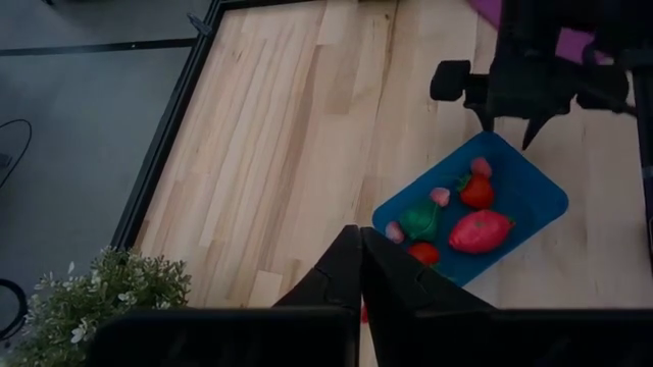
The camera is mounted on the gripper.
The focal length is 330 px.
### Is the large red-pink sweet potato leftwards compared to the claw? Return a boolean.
False

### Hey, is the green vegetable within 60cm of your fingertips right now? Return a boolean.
True

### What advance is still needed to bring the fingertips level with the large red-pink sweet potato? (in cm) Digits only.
24.6

